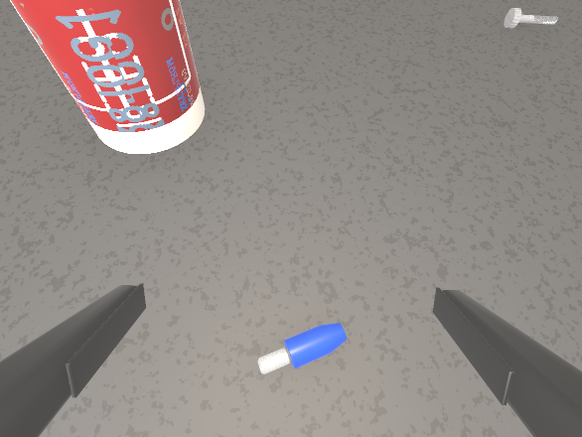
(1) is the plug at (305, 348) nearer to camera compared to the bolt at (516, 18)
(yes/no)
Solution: Yes.
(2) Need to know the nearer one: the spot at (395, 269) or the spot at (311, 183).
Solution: The spot at (395, 269).
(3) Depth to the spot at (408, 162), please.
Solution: Roughly 16.7 cm.
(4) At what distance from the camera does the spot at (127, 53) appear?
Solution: Roughly 12.2 cm.
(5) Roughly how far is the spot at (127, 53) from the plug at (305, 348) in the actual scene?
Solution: Roughly 12.5 cm.
